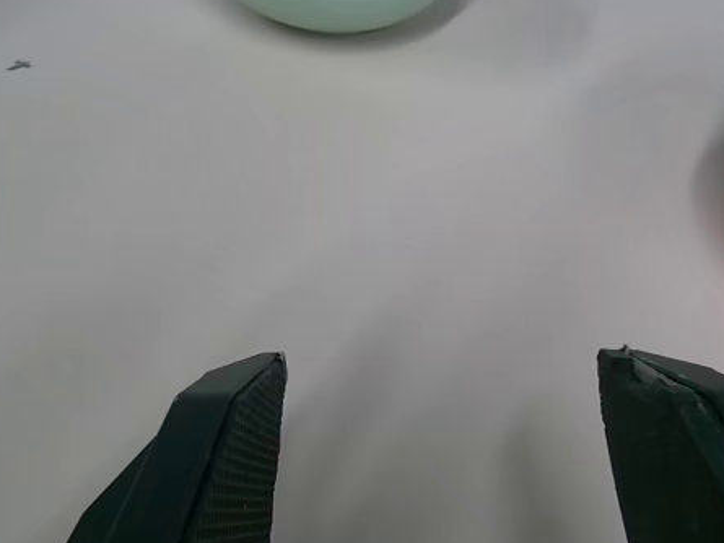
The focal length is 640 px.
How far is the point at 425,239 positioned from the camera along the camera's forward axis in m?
0.194

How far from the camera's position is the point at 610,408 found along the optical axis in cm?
9.5

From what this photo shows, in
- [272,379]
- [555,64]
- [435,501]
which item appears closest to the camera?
[272,379]

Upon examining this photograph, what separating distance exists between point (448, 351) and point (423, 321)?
1.2cm

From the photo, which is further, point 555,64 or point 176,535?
point 555,64

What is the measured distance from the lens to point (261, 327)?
166 millimetres

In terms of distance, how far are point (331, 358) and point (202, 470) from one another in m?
0.095

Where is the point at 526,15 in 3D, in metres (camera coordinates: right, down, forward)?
(0.077, -0.119, 0.301)

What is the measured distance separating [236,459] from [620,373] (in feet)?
0.183

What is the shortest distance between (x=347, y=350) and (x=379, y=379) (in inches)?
0.47

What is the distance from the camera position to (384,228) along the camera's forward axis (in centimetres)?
19.6

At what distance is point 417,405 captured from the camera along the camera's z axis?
0.152 metres

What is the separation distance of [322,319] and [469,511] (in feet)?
0.204

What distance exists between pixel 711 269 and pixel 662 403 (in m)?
0.140

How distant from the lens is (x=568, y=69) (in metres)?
0.270

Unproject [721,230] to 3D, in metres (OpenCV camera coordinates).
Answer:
(0.118, -0.014, 0.207)

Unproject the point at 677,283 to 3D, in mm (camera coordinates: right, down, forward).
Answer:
(95, 4, 188)

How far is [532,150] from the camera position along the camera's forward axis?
229 mm

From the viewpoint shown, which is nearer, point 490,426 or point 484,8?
point 490,426

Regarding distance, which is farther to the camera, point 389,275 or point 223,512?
point 389,275

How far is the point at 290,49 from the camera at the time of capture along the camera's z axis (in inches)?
10.27

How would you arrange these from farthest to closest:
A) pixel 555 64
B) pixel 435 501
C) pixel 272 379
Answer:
pixel 555 64
pixel 435 501
pixel 272 379

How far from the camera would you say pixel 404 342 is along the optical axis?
0.166 metres
